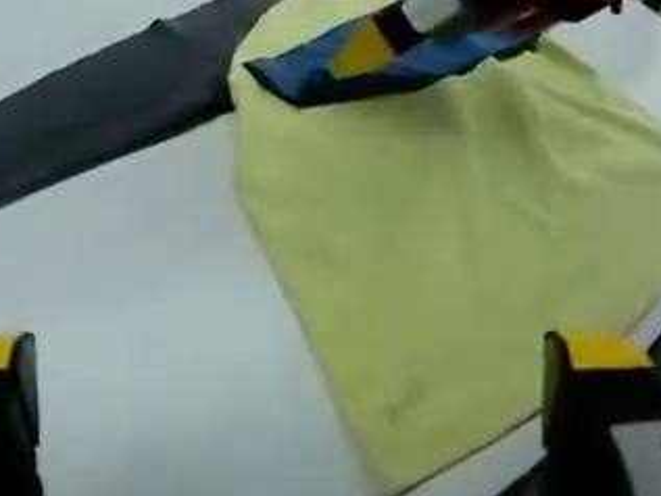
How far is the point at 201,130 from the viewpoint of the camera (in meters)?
0.26

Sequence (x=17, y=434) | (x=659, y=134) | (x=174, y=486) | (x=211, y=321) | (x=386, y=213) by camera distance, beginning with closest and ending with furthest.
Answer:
1. (x=17, y=434)
2. (x=174, y=486)
3. (x=211, y=321)
4. (x=386, y=213)
5. (x=659, y=134)

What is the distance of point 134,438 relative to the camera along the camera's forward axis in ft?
0.50

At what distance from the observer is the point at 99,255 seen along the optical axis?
0.20m

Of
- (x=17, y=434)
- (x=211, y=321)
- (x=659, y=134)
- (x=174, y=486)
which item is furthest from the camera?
(x=659, y=134)

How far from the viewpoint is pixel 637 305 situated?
0.683 feet

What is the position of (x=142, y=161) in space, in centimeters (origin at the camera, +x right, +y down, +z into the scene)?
(-10.9, -4.8, 23.6)

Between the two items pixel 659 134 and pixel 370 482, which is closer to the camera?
pixel 370 482

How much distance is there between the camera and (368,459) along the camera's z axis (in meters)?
0.16

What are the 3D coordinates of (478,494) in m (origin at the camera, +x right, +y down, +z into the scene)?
(0.061, 0.103, 0.152)

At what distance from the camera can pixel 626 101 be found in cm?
33.2

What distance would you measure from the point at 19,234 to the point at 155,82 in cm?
14.8

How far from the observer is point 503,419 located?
17.2 cm

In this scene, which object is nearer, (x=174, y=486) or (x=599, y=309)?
(x=174, y=486)

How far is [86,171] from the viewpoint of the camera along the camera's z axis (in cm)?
22.7

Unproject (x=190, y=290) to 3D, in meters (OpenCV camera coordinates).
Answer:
(-0.063, 0.021, 0.195)

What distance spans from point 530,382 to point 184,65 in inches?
11.86

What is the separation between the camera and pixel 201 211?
221mm

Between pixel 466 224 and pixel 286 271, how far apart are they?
10.0cm

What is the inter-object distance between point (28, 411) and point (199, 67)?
0.903 feet

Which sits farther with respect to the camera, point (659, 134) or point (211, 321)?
point (659, 134)

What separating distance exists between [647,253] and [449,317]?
0.15 m

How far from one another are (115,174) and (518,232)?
23.1 centimetres
